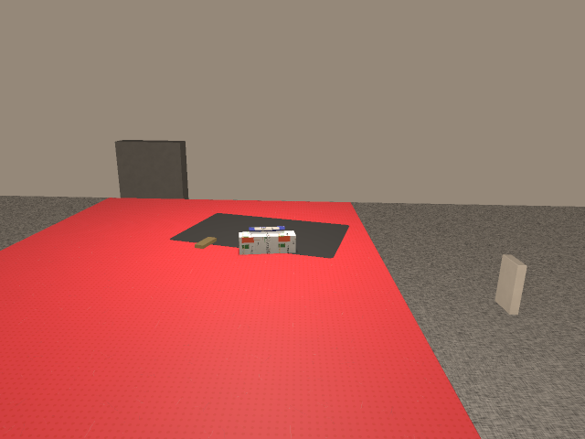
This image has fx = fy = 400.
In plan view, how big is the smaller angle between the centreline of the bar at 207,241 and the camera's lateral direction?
71 deg
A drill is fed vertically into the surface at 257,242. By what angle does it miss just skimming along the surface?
0 deg
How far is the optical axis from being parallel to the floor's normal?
74 deg
